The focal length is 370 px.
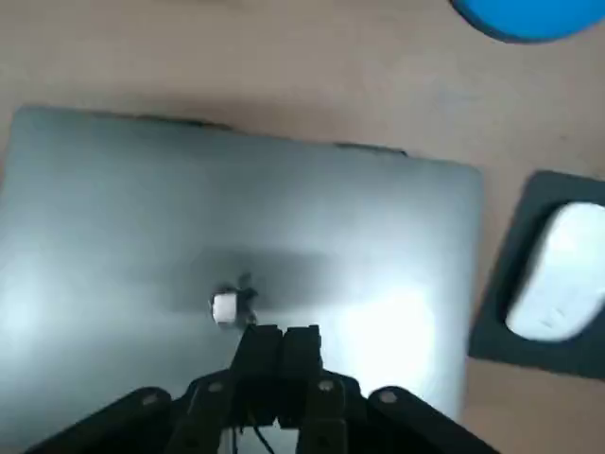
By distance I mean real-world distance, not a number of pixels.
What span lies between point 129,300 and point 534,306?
11.12 inches

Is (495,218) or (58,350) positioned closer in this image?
(58,350)

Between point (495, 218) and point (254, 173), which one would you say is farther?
point (495, 218)

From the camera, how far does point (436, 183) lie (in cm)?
23.9

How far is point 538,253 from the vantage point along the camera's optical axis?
0.262m

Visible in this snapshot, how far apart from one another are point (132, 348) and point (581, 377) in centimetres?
36.0

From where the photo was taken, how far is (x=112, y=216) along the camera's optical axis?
228mm

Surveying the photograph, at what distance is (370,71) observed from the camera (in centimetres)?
24.1

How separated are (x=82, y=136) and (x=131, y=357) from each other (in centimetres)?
14.2

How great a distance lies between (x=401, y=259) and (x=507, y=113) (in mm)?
125

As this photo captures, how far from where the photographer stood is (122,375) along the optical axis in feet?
0.738

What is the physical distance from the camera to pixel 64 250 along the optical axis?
8.90 inches

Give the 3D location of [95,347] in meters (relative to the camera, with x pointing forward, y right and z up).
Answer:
(0.224, -0.130, -0.072)

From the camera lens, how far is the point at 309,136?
253 mm

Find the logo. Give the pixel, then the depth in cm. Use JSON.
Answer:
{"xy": [225, 306], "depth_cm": 22.7}

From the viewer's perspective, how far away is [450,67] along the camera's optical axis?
24.0 centimetres

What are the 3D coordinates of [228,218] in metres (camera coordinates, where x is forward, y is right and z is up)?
(0.231, -0.049, 0.008)
